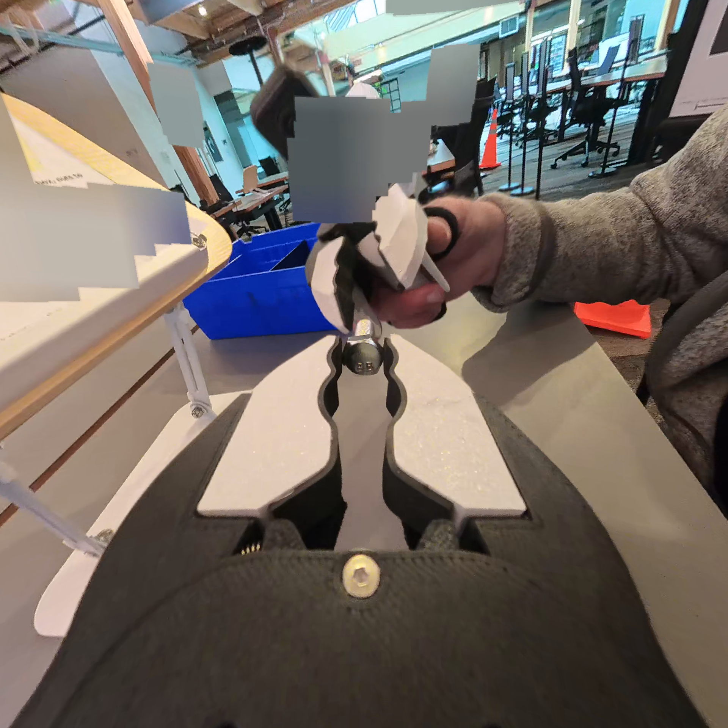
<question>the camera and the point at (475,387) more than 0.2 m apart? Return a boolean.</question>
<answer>true</answer>
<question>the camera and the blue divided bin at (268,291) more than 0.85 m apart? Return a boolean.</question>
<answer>false</answer>
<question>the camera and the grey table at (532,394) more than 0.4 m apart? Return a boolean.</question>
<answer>false</answer>
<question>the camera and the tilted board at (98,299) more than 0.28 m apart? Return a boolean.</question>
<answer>false</answer>
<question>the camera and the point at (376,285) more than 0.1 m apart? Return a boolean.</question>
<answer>true</answer>
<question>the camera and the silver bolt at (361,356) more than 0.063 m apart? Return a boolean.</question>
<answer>true</answer>
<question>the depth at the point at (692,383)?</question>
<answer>0.246 m</answer>
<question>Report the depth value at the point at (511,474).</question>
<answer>0.069 m</answer>
